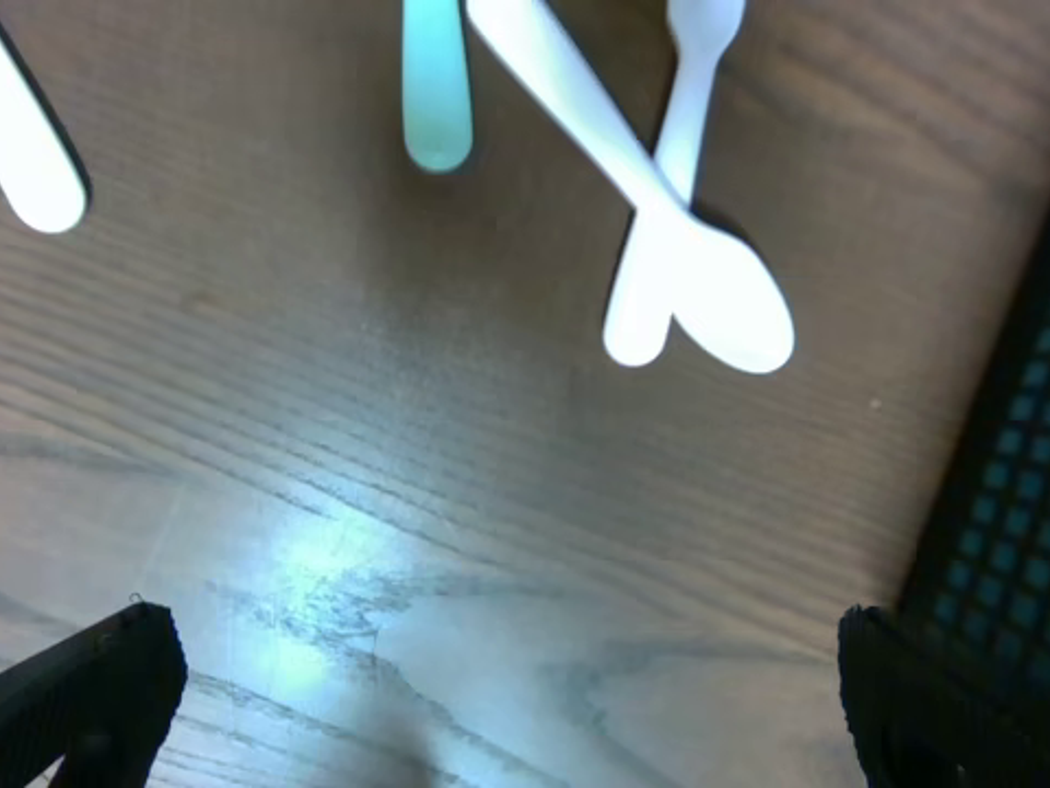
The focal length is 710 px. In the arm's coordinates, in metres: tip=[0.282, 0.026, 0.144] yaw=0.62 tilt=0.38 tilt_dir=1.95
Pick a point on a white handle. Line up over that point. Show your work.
White handle: at (5, 123)
Going straight down, the gripper lands at: (456, 452)
Gap right in the picture ≈ -0.143 m
Gap up in the picture ≈ 0.107 m
Picture right, in the arm's axes = (cos(yaw), sin(yaw)) = (cos(0.62), sin(0.62)) = (0.814, 0.581)
Picture up, in the arm's axes = (-sin(yaw), cos(yaw)) = (-0.581, 0.814)
Move = gap right × picture right + gap up × picture up = -0.143 × (0.814, 0.581) + 0.107 × (-0.581, 0.814) = (-0.179, 0.004) m
Goal = tip + move = (0.282, 0.026) + (-0.179, 0.004) = (0.103, 0.030) m
Length of the move = √((-0.179)² + 0.004²) = 0.179 m
Lined up already (within 0.02 m)? 0.179 ≥ 0.02, so no
